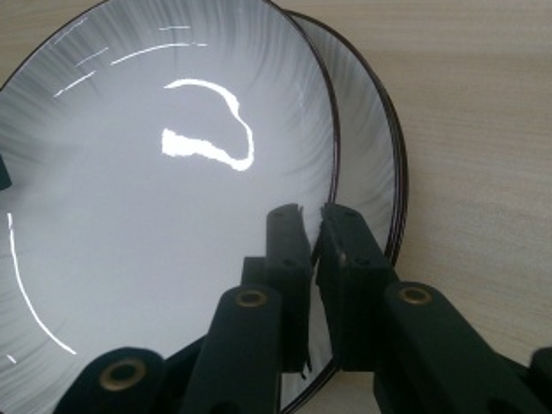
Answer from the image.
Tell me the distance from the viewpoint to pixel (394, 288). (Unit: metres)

0.070m

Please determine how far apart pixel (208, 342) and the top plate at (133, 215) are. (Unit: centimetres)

14.2cm

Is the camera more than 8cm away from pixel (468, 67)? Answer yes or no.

yes

